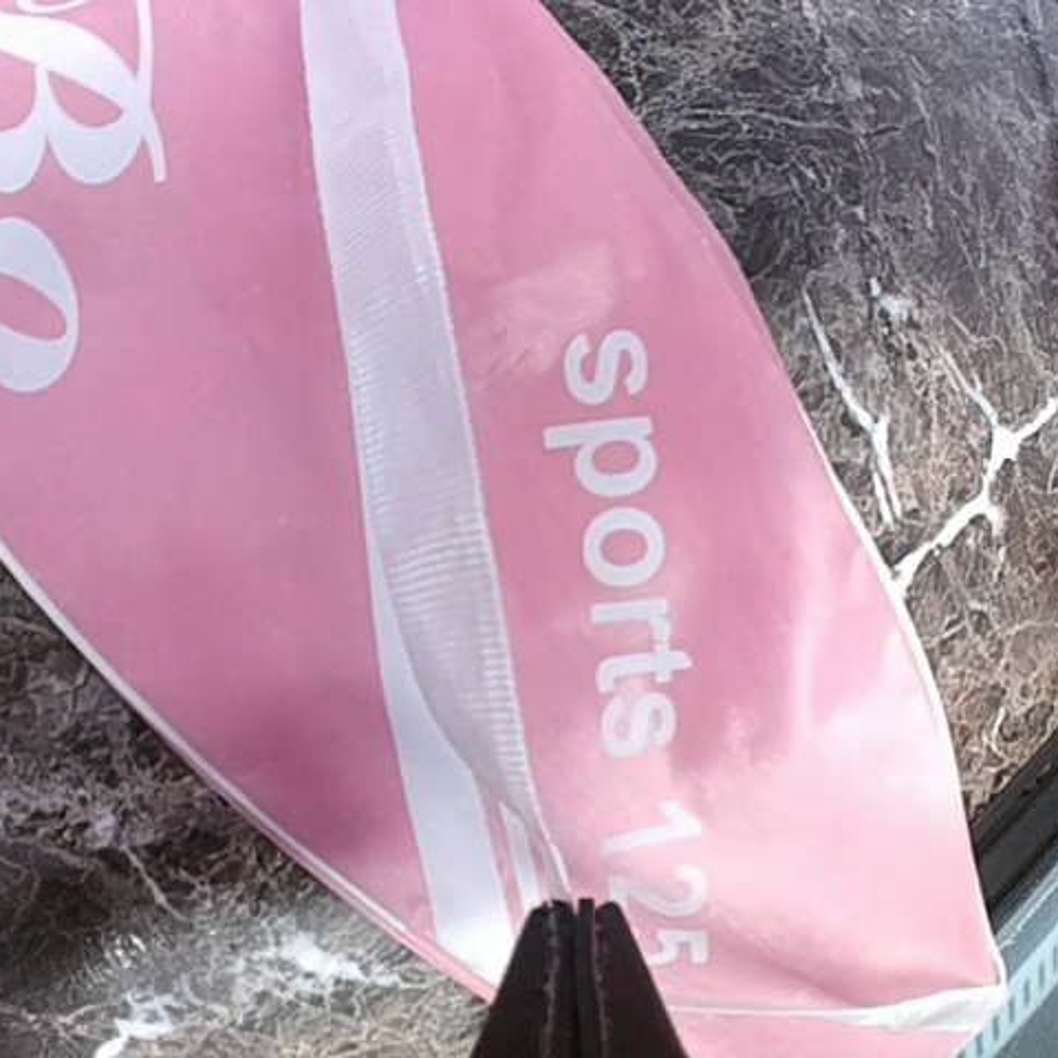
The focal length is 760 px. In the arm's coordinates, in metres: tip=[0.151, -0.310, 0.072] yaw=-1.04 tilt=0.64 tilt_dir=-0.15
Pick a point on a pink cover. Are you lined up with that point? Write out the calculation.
Pink cover: pixel (320, 340)
Where the gripper would land, going straight down: (472, 836)
Offset right in the image: about -0.027 m
Offset up in the image: about 0.091 m
Image right, in the arm's axes = (cos(yaw), sin(yaw)) = (cos(-1.04), sin(-1.04)) = (0.506, -0.862)
Image up, in the arm's axes = (-sin(yaw), cos(yaw)) = (0.862, 0.506)
Move = offset right * image right + offset up * image up = -0.027 * (0.506, -0.862) + 0.091 * (0.862, 0.506) = (0.065, 0.069) m
New position = tip + move = (0.151, -0.310) + (0.065, 0.069) = (0.216, -0.241) m
Length of the move = sqrt(0.065^2 + 0.069^2) = 0.095 m
Lined up (within 0.02 m)? 0.095 >= 0.02, so no
